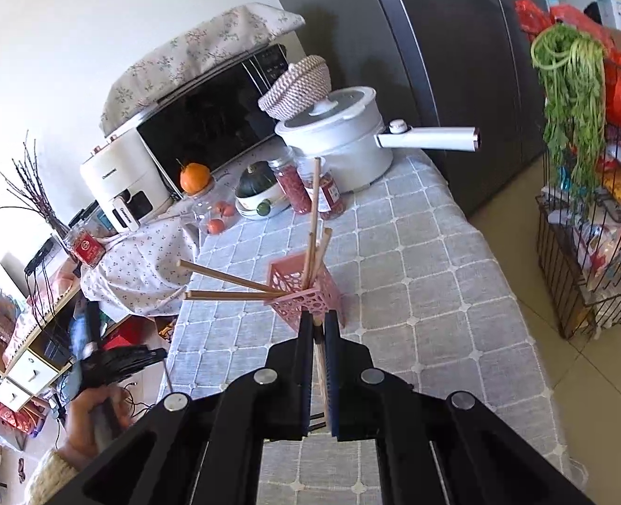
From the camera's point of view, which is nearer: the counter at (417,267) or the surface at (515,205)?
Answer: the counter at (417,267)
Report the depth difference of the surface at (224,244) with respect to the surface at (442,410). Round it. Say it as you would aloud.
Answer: sixty-four centimetres
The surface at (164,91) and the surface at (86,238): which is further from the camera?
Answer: the surface at (86,238)
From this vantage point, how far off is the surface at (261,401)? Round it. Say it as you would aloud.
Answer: seven centimetres
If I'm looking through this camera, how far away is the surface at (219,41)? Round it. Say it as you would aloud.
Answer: fifty-seven centimetres
